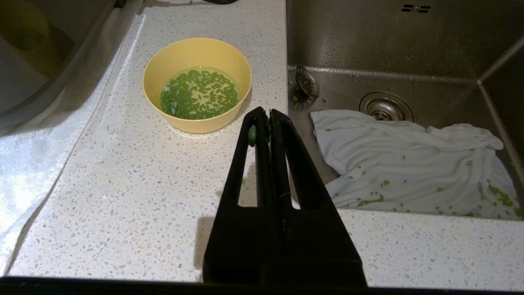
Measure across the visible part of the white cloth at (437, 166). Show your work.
Real span ≈ 27.4 cm
Edges: (323, 156), (506, 172)
Span in the image = √((506 - 323)² + (172 - 156)²) = 184 px
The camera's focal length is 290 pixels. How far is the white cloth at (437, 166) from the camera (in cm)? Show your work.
Distance = focal length · real span / span in the image = 290 · 27.4 / 184 = 43.2 cm
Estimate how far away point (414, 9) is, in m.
0.458
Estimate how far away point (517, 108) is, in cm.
48.0
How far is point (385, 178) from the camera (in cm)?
42.6
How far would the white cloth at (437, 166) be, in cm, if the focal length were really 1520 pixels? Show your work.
Distance = focal length · real span / span in the image = 1520 · 27.4 / 184 = 226.3 cm
